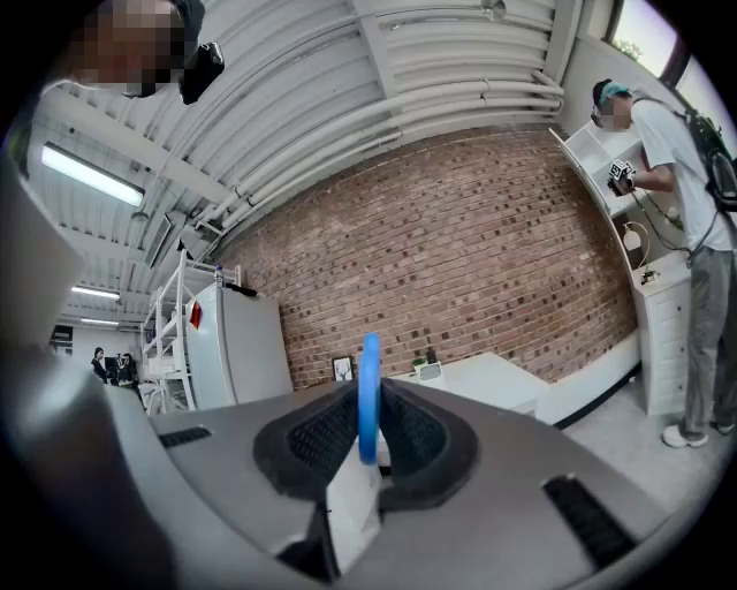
Estimate depth: point (468, 169). Use m.
About 1.13 metres.

Find the distance between point (305, 292) and point (484, 194). Use m.
Estimated: 1.60 metres.

Point (306, 323) — depth? Use m.
It's about 1.33 metres away.

What's the camera depth reading for point (305, 292)? Use m.
It's 1.37 metres away.

